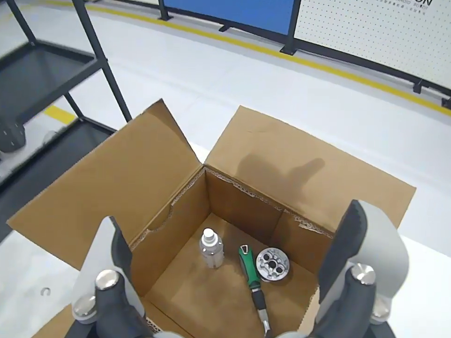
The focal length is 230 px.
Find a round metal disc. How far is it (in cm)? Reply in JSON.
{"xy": [273, 269], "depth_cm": 38.4}
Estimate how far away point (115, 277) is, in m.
0.077
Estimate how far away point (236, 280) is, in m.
0.424
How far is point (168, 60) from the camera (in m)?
1.940
